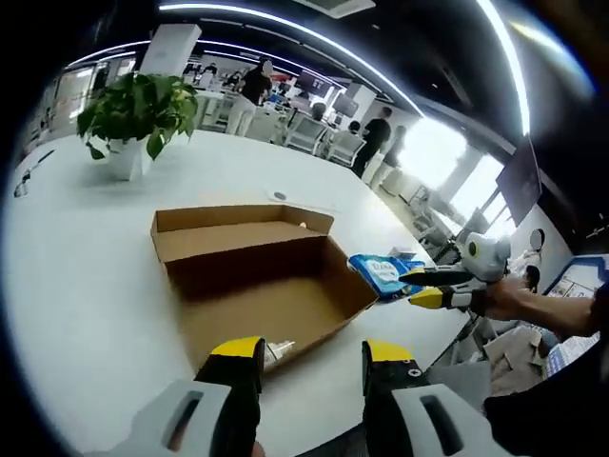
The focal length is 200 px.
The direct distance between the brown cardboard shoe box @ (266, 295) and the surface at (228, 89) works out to 2985 millimeters.
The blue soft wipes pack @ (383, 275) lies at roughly 461 millimeters from the camera.
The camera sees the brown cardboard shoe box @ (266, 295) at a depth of 330 millimeters.
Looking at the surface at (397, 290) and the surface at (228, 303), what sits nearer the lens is the surface at (228, 303).
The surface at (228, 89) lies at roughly 1938 millimeters from the camera.
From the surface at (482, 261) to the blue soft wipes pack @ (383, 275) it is 260 millimeters.
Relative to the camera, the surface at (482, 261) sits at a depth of 219 millimeters.
